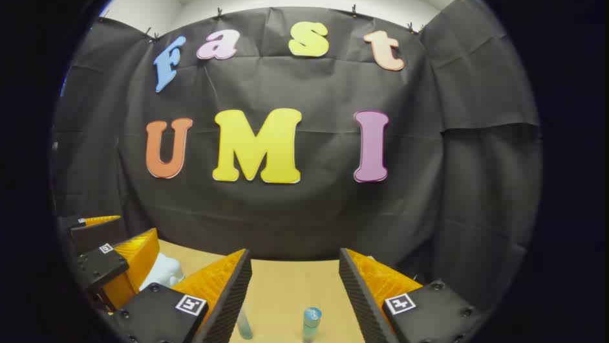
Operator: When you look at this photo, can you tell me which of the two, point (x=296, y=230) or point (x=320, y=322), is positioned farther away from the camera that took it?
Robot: Point (x=296, y=230).
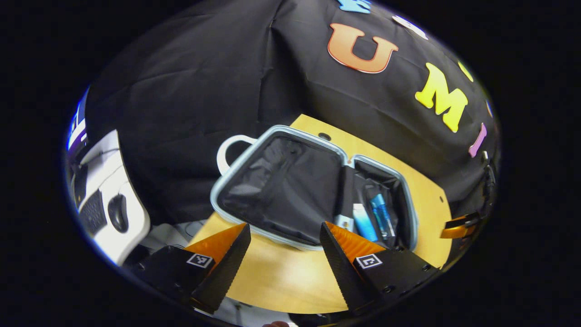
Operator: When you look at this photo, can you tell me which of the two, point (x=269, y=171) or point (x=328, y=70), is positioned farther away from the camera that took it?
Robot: Point (x=328, y=70).
